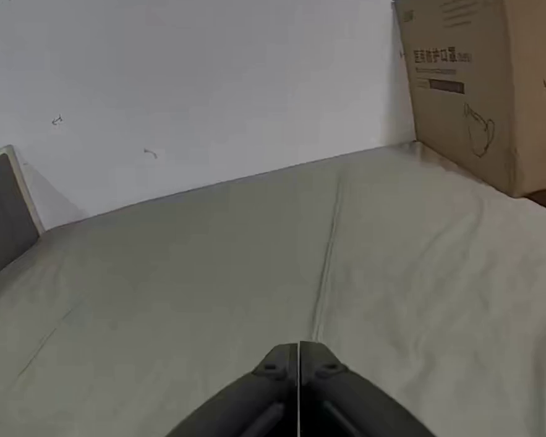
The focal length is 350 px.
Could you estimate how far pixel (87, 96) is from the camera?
110.7 centimeters, roughly.

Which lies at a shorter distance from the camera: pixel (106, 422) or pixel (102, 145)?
Pixel (106, 422) is closer.

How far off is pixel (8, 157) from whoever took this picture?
Around 113.5 centimeters.

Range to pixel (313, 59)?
106.9 centimeters.

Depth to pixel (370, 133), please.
Approximately 116.6 centimeters.

